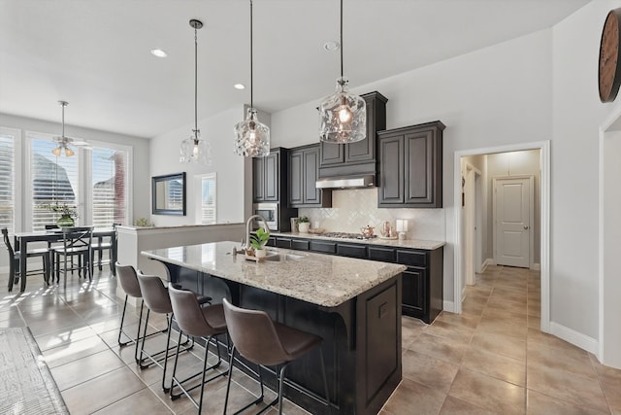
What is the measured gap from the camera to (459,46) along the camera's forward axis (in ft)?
11.2

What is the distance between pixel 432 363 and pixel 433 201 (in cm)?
184

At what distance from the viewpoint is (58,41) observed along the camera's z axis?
3197 mm

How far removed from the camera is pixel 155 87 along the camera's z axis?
454 cm

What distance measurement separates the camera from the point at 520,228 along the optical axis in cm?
619

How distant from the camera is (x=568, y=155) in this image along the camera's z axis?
288cm

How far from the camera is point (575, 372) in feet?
7.60

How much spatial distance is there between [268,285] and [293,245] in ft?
9.82

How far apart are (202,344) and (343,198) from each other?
295 cm

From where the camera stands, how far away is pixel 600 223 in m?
2.50

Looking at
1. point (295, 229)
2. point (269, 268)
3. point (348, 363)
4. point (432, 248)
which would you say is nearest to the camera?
point (348, 363)

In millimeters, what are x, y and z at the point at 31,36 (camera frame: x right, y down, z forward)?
(-3066, -1877, 3107)

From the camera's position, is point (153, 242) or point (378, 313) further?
point (153, 242)

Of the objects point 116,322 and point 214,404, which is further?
point 116,322

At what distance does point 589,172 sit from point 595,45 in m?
1.17

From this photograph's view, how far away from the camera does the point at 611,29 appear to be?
2166 mm

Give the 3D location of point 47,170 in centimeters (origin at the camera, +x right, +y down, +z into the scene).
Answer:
(-574, -80, 616)

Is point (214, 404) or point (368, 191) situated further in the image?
point (368, 191)

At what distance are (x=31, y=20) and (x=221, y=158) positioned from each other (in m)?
3.23

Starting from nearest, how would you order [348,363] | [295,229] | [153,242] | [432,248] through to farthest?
[348,363], [432,248], [153,242], [295,229]

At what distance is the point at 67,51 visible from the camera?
3.41 metres

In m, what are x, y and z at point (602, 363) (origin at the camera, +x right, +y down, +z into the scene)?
(2.51, 1.34, 2.43)

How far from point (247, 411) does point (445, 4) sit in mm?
3794
